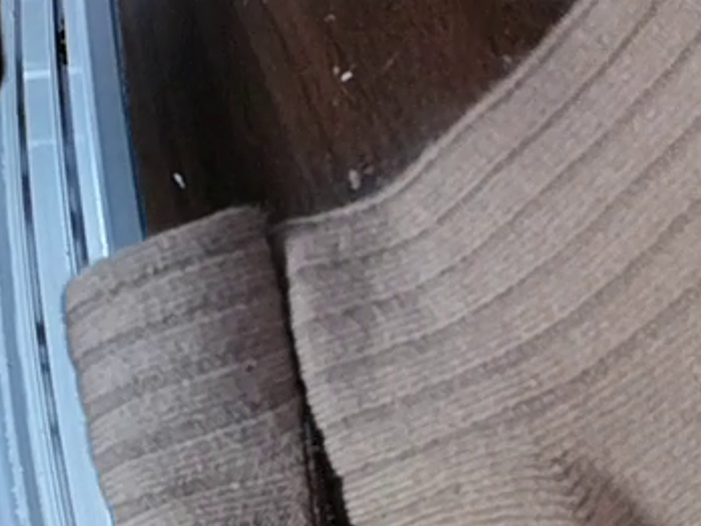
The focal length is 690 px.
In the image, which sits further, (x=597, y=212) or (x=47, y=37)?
(x=47, y=37)

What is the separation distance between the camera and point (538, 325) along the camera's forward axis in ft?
0.252

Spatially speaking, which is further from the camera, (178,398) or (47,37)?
(47,37)

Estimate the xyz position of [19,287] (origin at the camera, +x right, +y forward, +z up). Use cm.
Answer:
(-9.6, 18.2, -0.6)

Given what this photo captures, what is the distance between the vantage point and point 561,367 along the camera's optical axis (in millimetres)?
74

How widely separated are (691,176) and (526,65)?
0.084 feet

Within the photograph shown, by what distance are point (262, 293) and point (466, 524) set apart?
0.039m

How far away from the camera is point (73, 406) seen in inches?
6.21

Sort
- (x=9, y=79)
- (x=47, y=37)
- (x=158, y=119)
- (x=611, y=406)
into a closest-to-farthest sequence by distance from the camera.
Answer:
(x=611, y=406), (x=158, y=119), (x=47, y=37), (x=9, y=79)

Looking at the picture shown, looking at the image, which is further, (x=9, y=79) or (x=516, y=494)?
(x=9, y=79)

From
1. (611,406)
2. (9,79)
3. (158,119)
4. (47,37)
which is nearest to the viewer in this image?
(611,406)

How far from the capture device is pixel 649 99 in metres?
0.070

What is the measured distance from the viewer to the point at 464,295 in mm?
83

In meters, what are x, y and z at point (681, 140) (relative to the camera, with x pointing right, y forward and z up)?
(0.036, 0.067, 0.013)

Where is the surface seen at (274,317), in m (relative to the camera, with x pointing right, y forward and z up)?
(-0.010, 0.090, -0.007)

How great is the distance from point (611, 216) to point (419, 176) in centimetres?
2.7

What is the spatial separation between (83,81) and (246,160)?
7.3 centimetres

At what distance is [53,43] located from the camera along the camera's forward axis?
0.183 metres

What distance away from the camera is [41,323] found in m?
0.173

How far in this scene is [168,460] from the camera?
0.264 ft

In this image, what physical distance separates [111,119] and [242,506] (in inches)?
4.35

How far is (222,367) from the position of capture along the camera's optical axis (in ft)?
0.278

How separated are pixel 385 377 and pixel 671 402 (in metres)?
0.035
